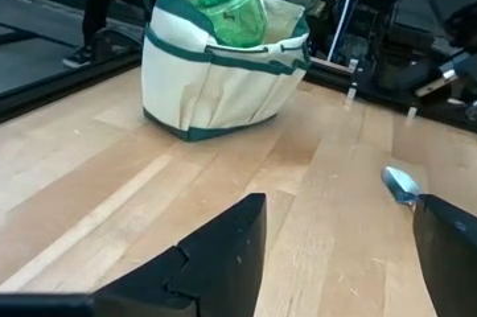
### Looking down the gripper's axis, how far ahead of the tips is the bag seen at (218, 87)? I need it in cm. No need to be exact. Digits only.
34

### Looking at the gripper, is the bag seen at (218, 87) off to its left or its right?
left

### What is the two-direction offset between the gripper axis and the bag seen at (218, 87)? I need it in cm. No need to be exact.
left 10; down 5

